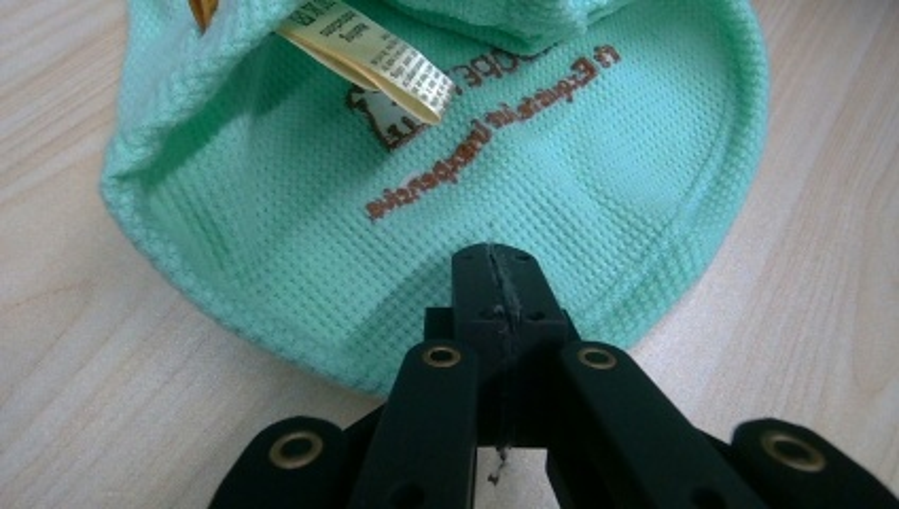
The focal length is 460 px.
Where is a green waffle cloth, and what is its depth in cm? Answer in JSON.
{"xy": [302, 204], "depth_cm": 9.6}
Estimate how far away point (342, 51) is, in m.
0.094
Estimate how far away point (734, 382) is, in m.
0.117
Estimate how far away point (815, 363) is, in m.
0.122
